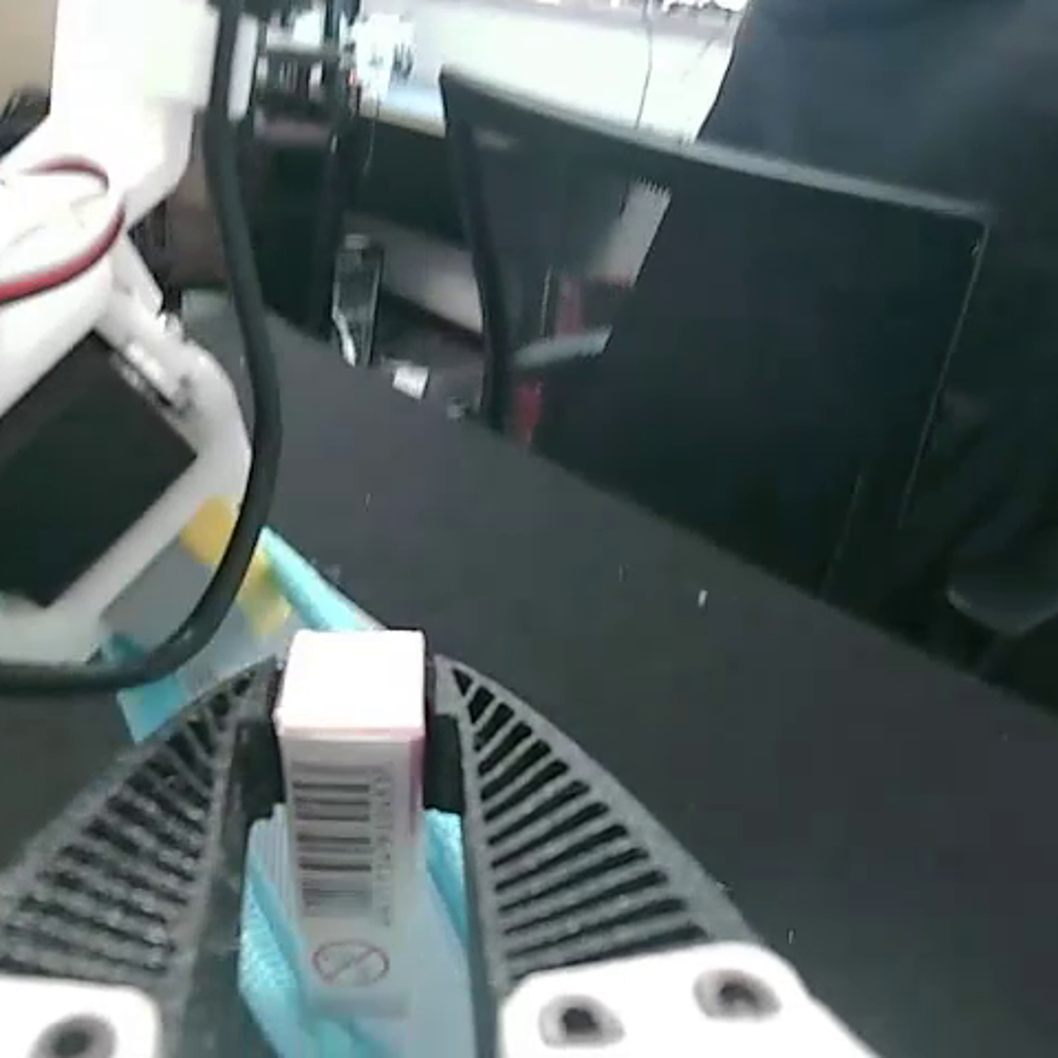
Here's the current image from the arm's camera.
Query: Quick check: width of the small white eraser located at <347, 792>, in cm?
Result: Roughly 1.7 cm.
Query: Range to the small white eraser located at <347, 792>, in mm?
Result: Roughly 125 mm.
